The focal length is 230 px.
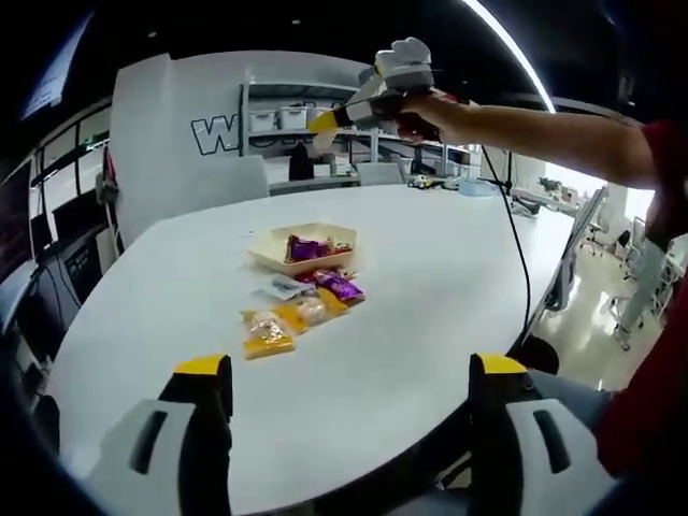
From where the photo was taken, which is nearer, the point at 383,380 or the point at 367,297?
the point at 383,380

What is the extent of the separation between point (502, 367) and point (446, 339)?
16.0 cm

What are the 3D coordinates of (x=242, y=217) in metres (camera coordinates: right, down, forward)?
(-0.384, -0.147, 0.752)

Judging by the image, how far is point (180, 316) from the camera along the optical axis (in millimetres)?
255

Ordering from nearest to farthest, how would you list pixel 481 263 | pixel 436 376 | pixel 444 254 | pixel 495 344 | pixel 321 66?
pixel 436 376 → pixel 495 344 → pixel 481 263 → pixel 444 254 → pixel 321 66

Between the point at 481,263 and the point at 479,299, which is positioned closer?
the point at 479,299

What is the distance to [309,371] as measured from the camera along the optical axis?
0.656 feet

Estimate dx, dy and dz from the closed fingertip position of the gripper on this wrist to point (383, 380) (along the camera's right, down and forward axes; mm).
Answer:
(35, 64, 66)

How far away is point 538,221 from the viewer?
0.780 m

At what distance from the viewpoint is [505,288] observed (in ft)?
1.042

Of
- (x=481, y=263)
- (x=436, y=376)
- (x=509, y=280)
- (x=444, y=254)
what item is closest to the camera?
(x=436, y=376)

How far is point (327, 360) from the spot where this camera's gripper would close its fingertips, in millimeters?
106

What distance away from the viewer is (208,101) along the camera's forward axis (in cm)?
178.6

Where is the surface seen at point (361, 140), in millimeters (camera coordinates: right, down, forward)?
(187, -1647, 2870)

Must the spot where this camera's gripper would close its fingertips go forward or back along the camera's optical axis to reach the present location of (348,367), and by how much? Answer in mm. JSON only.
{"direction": "forward", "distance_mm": 82}

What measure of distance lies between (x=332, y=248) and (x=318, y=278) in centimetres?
9.2

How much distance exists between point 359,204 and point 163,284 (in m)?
0.738

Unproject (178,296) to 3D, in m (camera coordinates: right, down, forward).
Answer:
(-0.287, 0.064, 0.302)

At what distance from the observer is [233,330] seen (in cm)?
24.6

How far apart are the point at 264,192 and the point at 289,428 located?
130.7 centimetres

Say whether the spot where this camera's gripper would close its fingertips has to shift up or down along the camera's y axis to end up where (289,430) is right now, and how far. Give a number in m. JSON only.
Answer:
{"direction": "down", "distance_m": 0.088}

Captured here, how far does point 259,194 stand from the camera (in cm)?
123.4

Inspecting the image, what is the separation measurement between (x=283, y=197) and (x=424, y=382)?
1.104m

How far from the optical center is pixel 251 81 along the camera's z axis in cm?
155.7

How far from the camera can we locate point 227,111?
198.2 centimetres

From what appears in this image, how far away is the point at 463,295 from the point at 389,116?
275 millimetres

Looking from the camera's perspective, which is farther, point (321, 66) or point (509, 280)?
point (321, 66)
